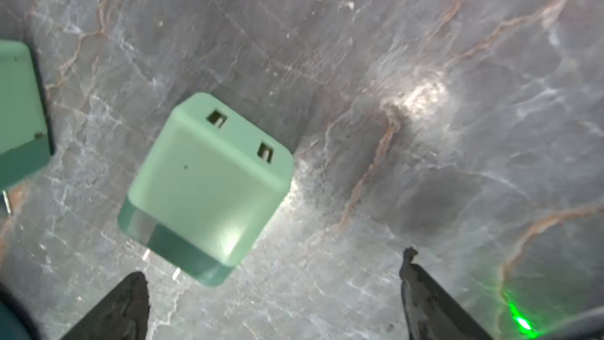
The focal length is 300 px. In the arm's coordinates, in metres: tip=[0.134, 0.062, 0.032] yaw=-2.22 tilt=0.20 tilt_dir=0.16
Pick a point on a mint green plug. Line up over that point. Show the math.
Mint green plug: pixel (210, 185)
Where the gripper would land: (285, 238)
Error right in the picture ≈ -0.019 m
Error up in the picture ≈ 0.036 m
Picture right, in the arm's axes = (cos(yaw), sin(yaw)) = (cos(-2.22), sin(-2.22)) = (-0.605, -0.797)
Picture up, in the arm's axes = (-sin(yaw), cos(yaw)) = (0.797, -0.605)
Move = error right * picture right + error up * picture up = -0.019 * (-0.605, -0.797) + 0.036 * (0.797, -0.605) = (0.040, -0.007) m
New position = tip + move = (0.134, 0.062) + (0.040, -0.007) = (0.174, 0.055) m
Distance to move = sqrt(0.040^2 + (-0.007)^2) = 0.041 m
Already lined up (within 0.02 m)? 0.041 >= 0.02, so no
